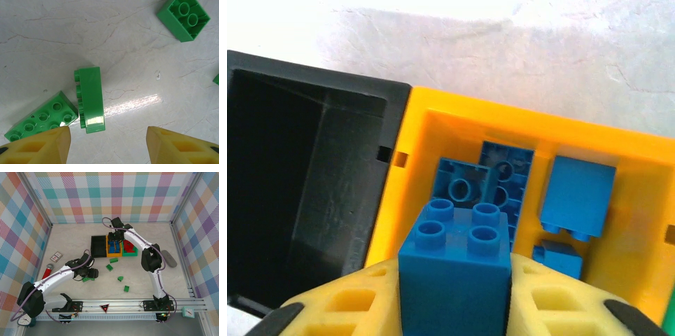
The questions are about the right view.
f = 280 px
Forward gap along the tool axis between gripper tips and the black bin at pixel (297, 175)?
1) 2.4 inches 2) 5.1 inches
2)
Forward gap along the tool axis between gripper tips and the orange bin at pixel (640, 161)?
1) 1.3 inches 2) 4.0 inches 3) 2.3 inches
1)
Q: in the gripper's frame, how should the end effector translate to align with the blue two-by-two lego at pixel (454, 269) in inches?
0.0 inches to the right and 0.6 inches up.
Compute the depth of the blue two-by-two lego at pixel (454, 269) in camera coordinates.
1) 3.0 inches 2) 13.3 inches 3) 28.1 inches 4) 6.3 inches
1)
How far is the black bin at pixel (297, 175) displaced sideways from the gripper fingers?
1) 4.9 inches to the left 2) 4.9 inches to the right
1)
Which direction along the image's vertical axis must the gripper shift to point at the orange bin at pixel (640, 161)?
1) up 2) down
1)
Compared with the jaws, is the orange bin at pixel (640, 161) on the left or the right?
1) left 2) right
2)
